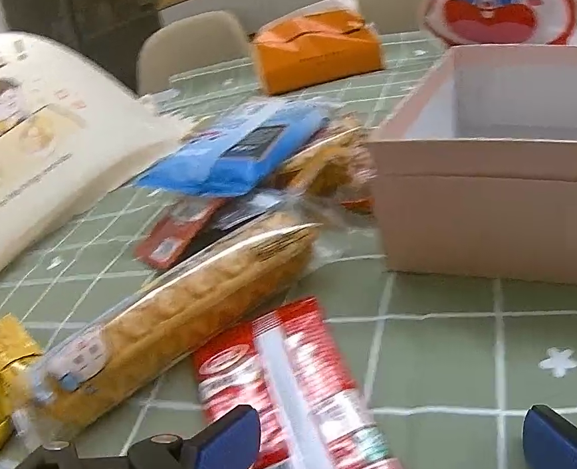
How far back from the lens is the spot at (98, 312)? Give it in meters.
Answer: 0.282 m
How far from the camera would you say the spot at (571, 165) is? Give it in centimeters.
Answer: 16.5 cm
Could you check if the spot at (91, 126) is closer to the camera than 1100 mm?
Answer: yes
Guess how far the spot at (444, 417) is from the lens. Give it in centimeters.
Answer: 15.5 cm
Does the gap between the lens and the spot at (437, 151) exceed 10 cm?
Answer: yes
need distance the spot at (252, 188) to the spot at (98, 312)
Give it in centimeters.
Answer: 11.8 cm
